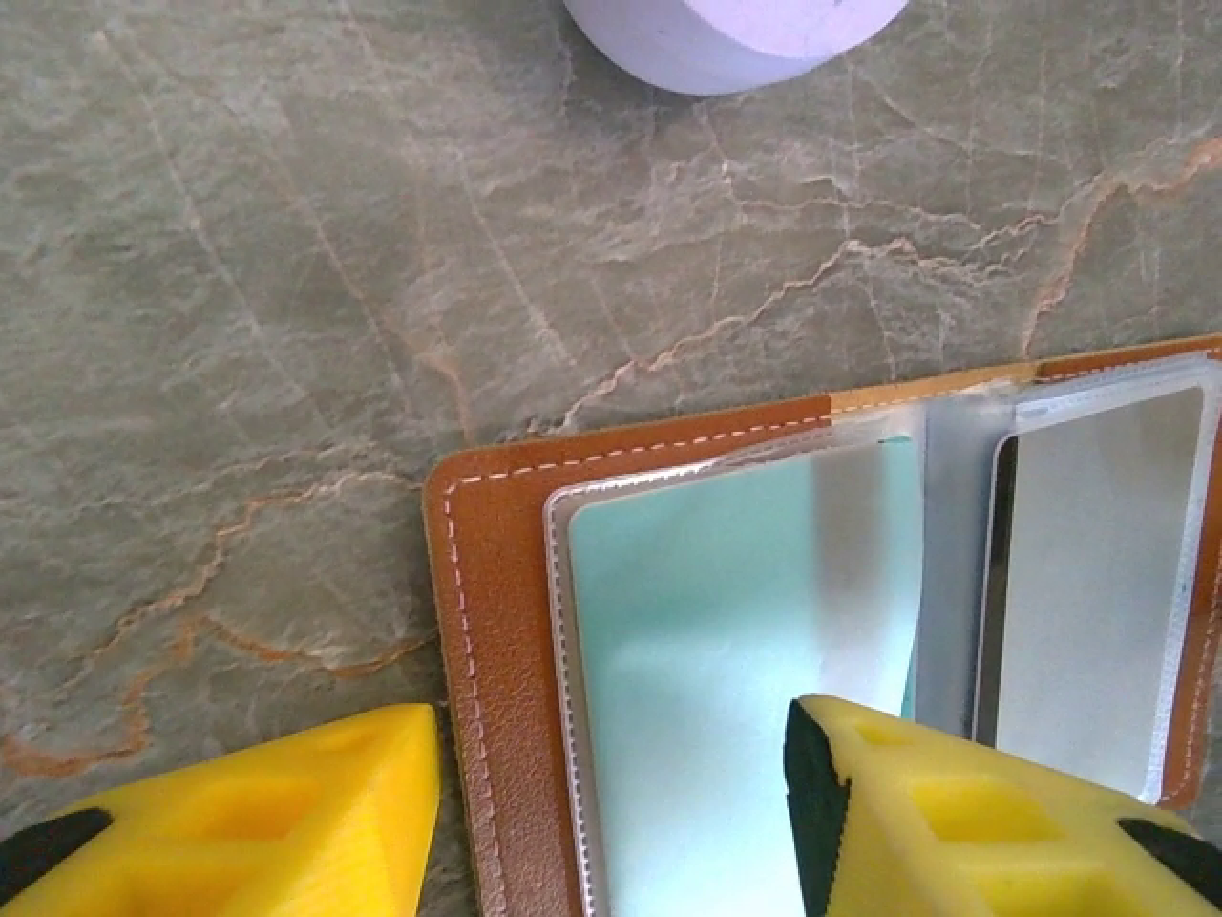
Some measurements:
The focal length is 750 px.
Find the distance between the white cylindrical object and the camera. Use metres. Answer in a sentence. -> The camera is 0.073 meters from the white cylindrical object.
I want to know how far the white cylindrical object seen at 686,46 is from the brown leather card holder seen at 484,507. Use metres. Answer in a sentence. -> I'd say 0.053 meters.
